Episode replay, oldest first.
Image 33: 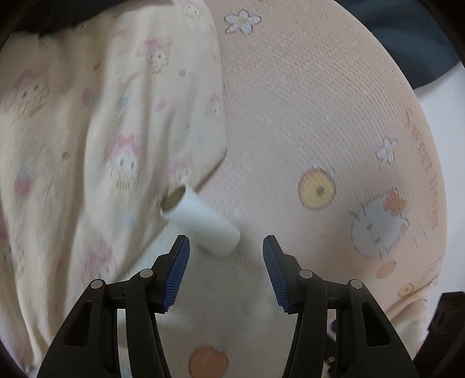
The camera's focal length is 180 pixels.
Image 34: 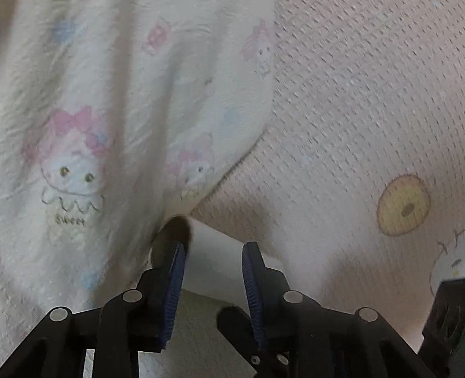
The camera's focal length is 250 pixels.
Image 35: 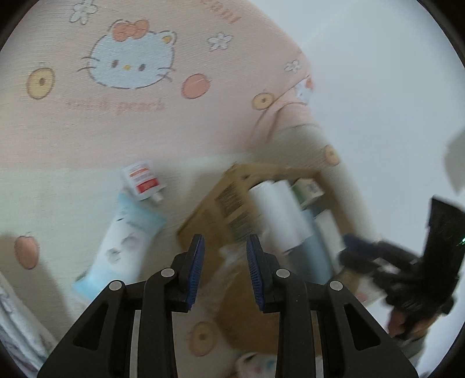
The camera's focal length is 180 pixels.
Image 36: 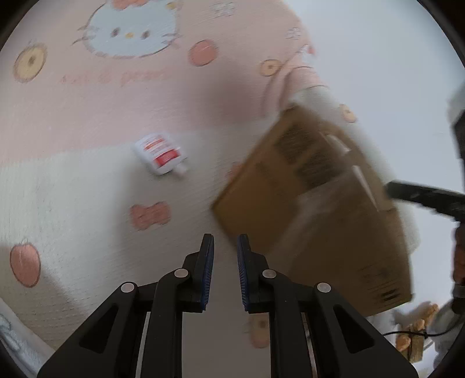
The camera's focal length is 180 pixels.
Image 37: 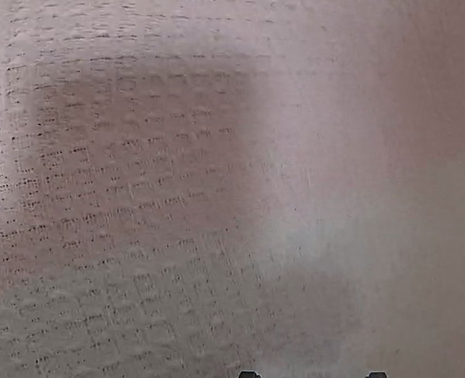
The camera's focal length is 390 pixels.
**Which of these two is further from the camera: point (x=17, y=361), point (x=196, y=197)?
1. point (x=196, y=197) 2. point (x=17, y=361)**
1.

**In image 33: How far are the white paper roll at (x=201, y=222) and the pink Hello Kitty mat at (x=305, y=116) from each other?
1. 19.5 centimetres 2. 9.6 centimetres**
1.

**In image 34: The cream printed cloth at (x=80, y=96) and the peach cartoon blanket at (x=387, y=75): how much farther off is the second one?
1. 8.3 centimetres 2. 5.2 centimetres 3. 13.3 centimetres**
1.

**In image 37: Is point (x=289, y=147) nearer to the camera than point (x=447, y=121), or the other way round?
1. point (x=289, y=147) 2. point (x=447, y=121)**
1.

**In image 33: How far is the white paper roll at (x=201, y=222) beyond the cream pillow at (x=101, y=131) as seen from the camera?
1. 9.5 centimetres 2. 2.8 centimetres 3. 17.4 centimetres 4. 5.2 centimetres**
1.

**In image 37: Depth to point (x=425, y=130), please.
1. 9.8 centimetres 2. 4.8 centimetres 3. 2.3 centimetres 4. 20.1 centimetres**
4.

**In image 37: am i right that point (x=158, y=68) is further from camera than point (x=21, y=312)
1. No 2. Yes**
2.

